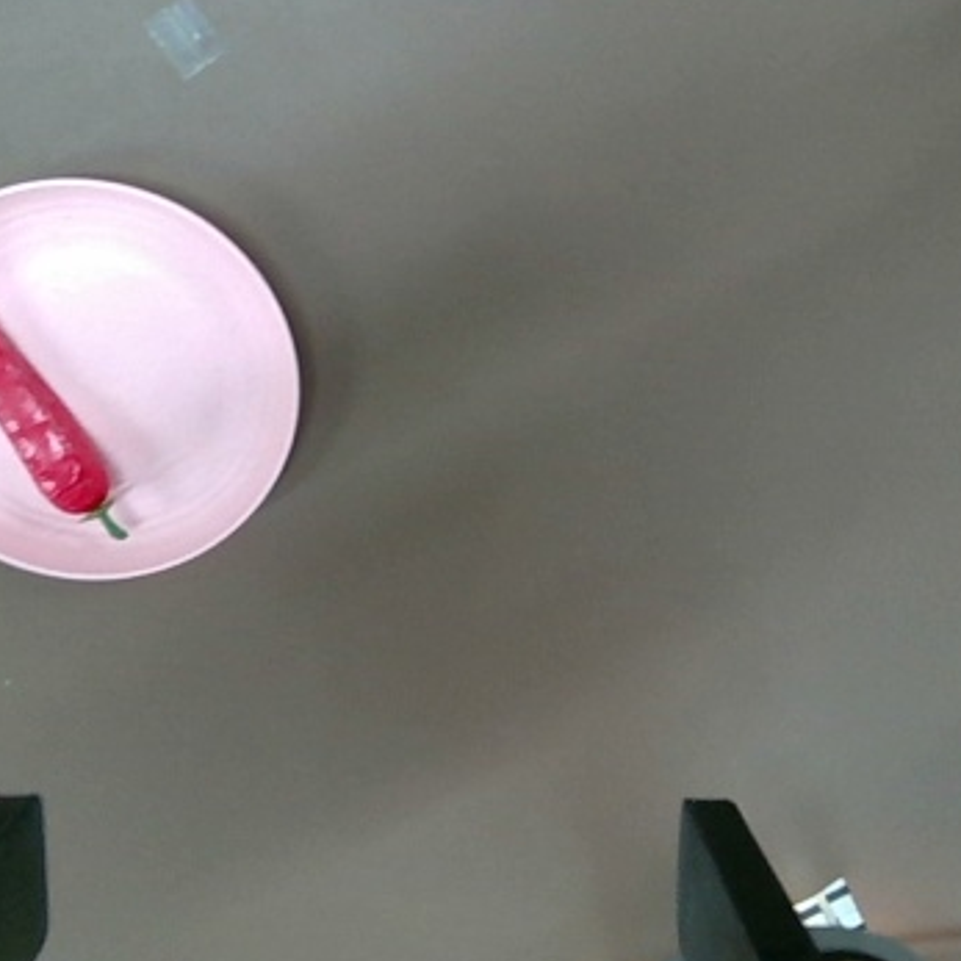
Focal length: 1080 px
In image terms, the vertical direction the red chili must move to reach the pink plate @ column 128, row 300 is up.
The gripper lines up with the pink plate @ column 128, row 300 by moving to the left.
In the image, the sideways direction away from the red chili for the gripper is right.
